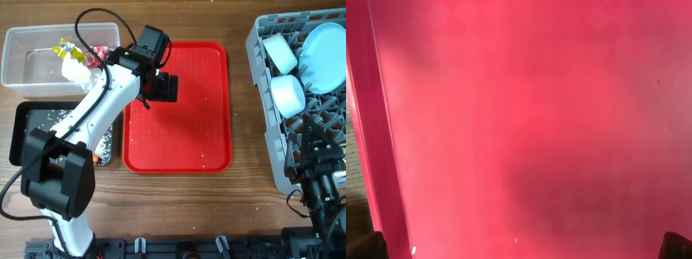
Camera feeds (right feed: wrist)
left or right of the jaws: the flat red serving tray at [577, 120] Right
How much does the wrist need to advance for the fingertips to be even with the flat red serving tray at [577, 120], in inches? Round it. 4 in
